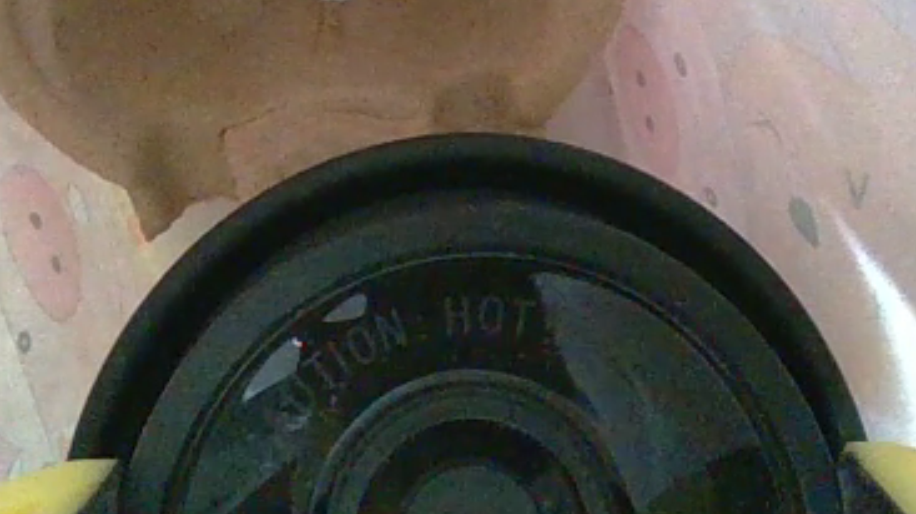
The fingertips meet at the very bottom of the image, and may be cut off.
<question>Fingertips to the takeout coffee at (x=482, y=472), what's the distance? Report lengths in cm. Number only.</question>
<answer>0.9</answer>
